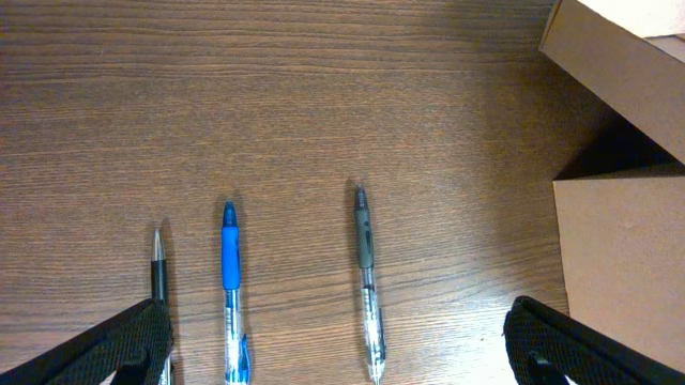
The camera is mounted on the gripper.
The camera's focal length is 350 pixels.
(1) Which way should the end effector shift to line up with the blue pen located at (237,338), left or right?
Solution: left
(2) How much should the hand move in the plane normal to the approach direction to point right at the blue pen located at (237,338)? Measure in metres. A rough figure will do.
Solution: 0.07 to the left / 0.12 down
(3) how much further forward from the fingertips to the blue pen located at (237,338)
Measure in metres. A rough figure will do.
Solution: 0.09
